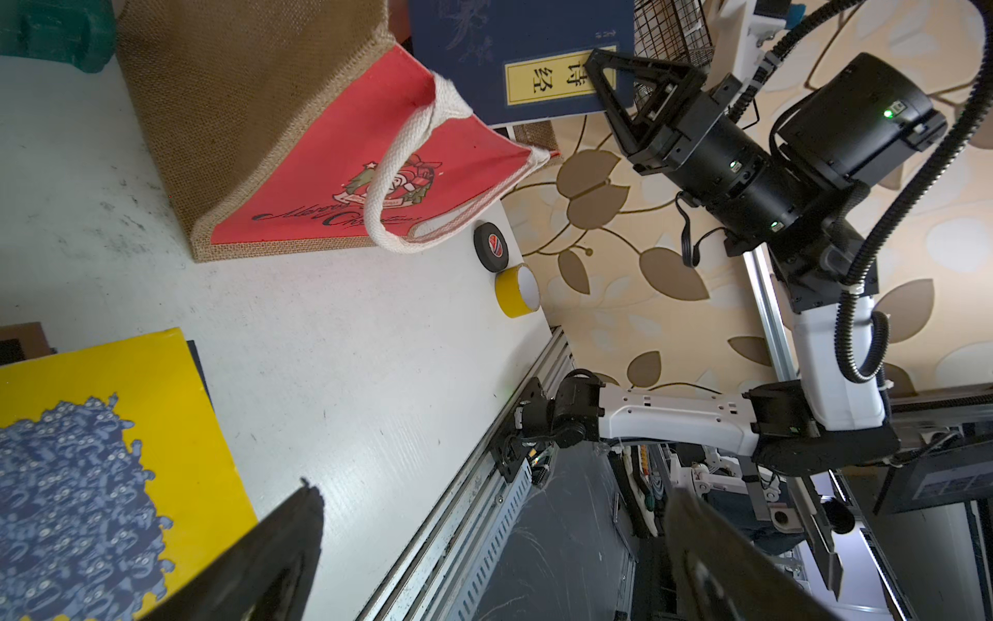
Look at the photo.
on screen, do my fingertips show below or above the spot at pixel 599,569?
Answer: above
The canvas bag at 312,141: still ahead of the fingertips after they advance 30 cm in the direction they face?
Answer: nope
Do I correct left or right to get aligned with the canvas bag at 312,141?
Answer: left
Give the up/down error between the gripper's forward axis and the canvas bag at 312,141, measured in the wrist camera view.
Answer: 7.9 cm up
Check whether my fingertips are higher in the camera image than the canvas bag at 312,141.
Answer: nope
